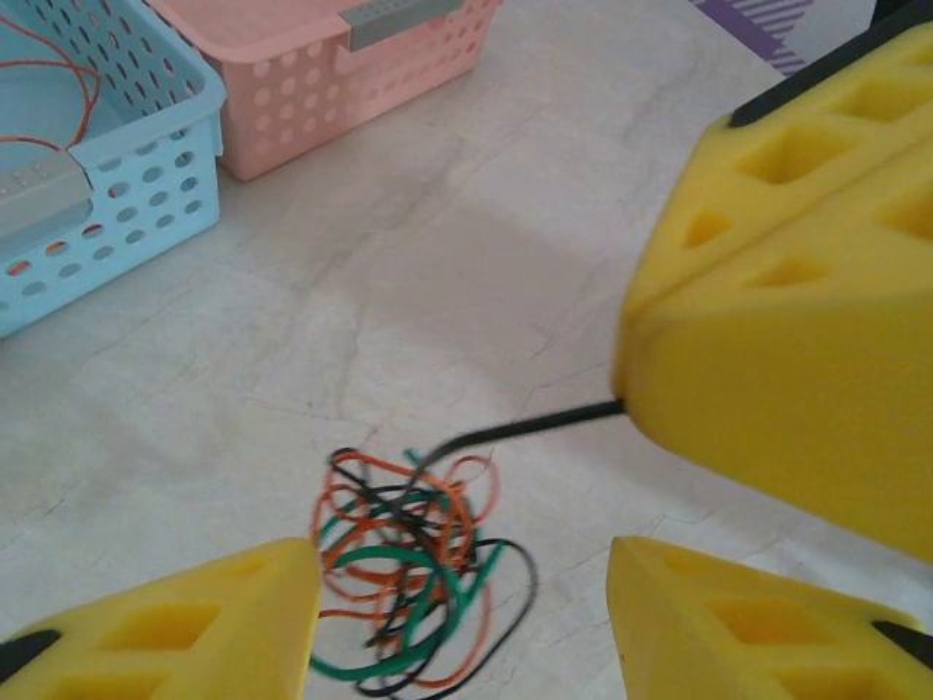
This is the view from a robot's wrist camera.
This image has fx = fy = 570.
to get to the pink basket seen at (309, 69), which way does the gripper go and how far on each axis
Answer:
My fingers reach the pink basket seen at (309, 69) once I move 7.0cm to the left, 7.4cm up and 22.9cm forward.
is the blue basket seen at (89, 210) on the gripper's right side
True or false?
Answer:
false
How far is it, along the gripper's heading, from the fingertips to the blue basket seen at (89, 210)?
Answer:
The gripper's remaining advance to be level with the blue basket seen at (89, 210) is 14.9cm.
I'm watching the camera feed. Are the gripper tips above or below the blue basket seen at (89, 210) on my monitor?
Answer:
In the photo, the gripper tips are below the blue basket seen at (89, 210).
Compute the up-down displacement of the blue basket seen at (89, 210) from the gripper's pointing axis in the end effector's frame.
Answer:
In the end effector frame, the vertical misalignment between the approach axis and the blue basket seen at (89, 210) is 2.6cm up.
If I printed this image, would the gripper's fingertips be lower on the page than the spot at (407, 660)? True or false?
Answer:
False.
